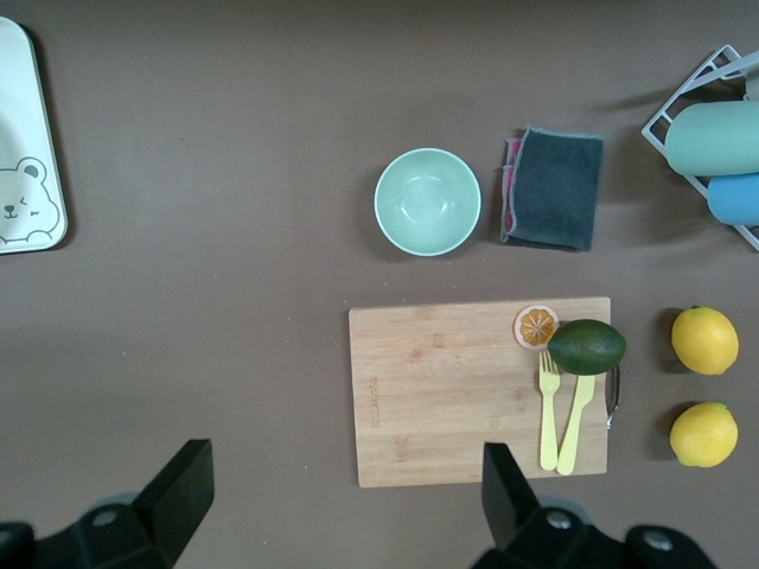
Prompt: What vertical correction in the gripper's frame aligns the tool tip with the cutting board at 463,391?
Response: Down 4.9 inches.

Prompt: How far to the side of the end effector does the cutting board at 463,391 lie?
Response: Right 4.6 inches.

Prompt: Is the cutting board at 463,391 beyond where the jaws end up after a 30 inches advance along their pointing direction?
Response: No.

